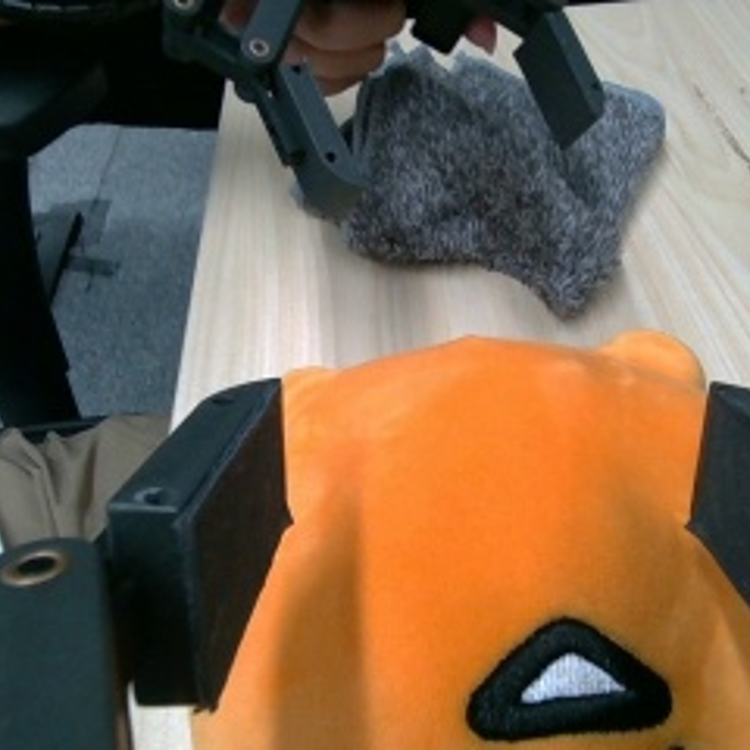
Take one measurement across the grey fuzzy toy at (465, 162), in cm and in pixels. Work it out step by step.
Actual size: about 12.5 cm
Edges: (350, 126), (624, 212)
Size in pixels = sqrt((624 - 350)^2 + (212 - 126)^2) = 287 px
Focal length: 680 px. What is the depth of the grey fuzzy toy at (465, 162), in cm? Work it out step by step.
Depth = focal length * actual size / size in pixels = 680 * 12.5 / 287 = 29.6 cm
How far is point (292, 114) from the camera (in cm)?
18.8
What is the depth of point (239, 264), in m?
0.297
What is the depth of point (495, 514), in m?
0.105
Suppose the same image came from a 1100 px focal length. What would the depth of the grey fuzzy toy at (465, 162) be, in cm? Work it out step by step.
Depth = focal length * actual size / size in pixels = 1100 * 12.5 / 287 = 47.9 cm
